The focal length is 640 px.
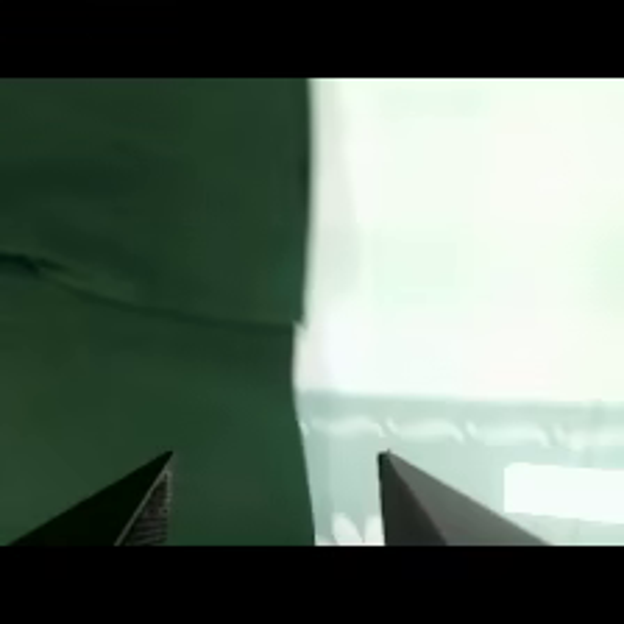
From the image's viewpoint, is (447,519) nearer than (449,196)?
Yes

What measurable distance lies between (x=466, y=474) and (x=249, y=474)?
4.29 inches

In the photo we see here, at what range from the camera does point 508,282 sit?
26.3cm

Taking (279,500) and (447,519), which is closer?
(447,519)

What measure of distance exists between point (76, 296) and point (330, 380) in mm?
129

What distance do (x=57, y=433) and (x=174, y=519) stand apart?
8.0cm

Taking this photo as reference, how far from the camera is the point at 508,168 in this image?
0.797 feet

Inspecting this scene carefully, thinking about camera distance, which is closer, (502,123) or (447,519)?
(447,519)

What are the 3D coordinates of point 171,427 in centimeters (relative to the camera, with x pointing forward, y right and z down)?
(33.1, -5.2, 4.2)

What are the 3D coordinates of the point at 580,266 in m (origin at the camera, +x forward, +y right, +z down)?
(0.253, 0.122, -0.032)

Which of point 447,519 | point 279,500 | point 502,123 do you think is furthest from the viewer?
point 279,500

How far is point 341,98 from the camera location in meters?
0.245

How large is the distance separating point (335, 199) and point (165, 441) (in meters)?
0.156

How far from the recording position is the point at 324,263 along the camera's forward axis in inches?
10.89

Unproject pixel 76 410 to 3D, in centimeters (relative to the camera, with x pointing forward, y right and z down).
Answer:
(34.0, -10.4, 3.4)

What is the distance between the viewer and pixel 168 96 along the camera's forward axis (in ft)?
0.853

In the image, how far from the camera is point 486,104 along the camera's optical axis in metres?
0.235

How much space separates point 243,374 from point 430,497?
0.161m

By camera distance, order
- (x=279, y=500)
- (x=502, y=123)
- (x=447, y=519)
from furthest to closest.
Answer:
(x=279, y=500)
(x=502, y=123)
(x=447, y=519)

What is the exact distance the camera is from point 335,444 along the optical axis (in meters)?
0.314

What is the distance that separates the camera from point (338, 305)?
0.283 m

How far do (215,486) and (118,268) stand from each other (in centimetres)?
12.6

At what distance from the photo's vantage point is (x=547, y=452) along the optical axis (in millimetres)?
290
